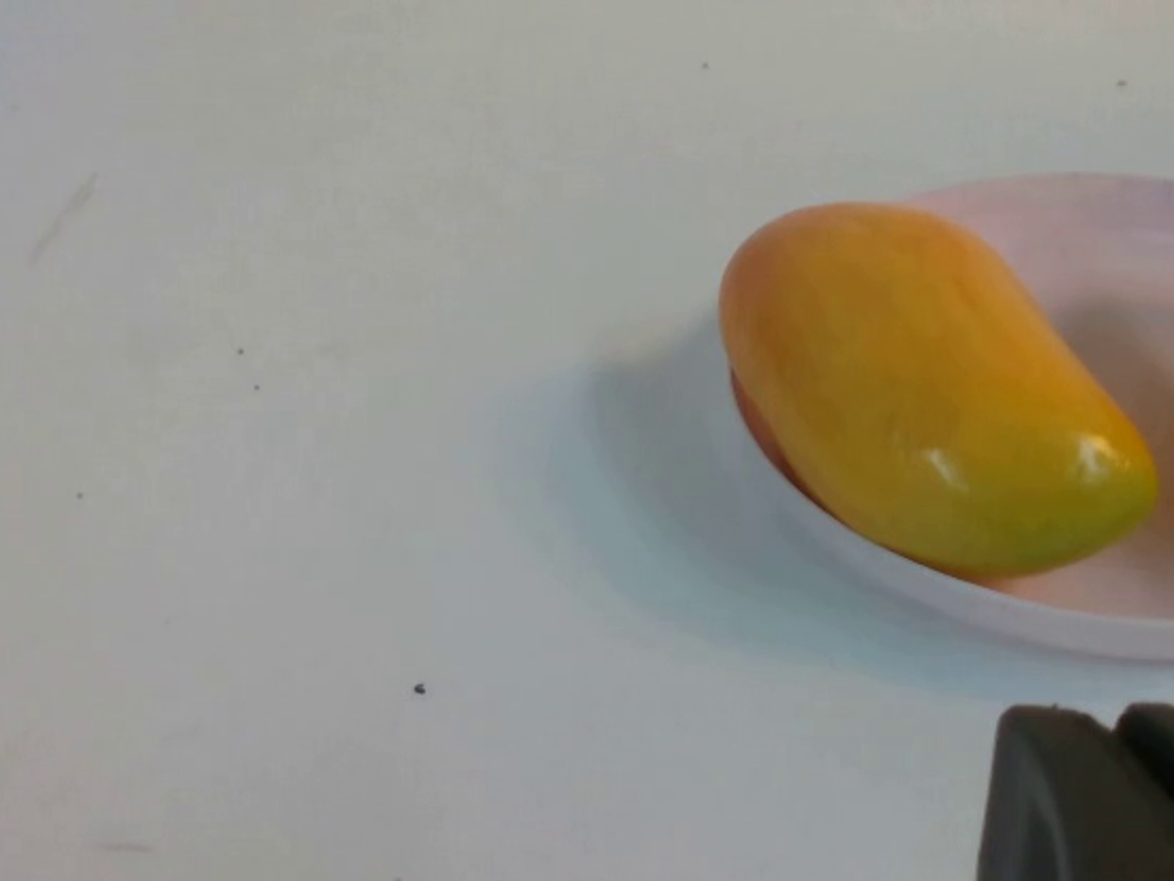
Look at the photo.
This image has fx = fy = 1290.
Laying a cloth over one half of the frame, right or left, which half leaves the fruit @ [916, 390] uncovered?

left

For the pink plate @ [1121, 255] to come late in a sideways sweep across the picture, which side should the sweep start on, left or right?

left

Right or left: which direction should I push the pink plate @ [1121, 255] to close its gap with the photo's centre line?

left

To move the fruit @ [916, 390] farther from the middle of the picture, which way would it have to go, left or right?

right

